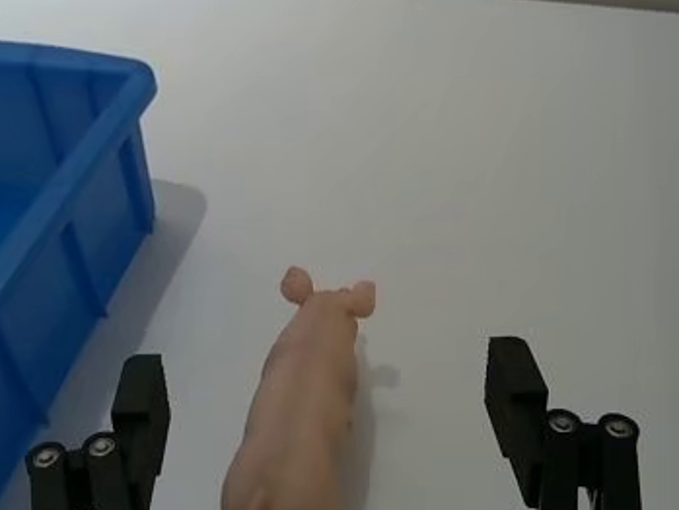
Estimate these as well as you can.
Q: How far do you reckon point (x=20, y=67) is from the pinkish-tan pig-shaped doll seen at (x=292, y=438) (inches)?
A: around 7.3 in
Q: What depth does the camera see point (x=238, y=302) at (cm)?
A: around 29.7 cm
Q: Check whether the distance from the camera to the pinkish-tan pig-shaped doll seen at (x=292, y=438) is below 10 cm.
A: no
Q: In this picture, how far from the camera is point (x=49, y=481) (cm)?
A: around 14.3 cm
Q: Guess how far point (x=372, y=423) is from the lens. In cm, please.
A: around 26.2 cm
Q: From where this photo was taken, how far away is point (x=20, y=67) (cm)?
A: around 29.0 cm
